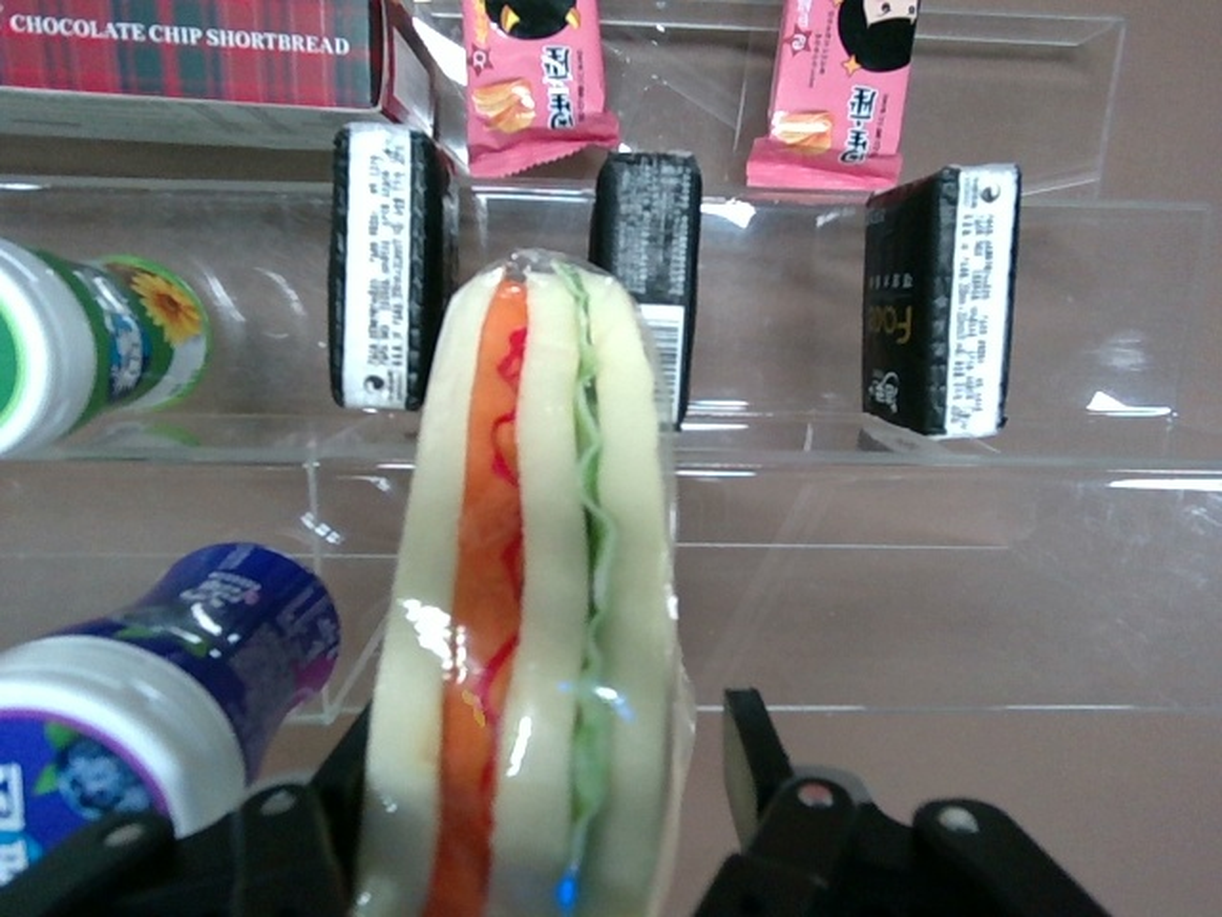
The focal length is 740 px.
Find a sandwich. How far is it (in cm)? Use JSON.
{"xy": [531, 721], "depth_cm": 11.8}
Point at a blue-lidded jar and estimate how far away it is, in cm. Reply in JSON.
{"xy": [149, 705], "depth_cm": 12.5}
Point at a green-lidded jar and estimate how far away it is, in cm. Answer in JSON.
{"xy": [107, 333], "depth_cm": 19.1}
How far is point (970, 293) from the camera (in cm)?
20.1
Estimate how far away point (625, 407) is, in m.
0.15
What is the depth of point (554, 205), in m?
0.30
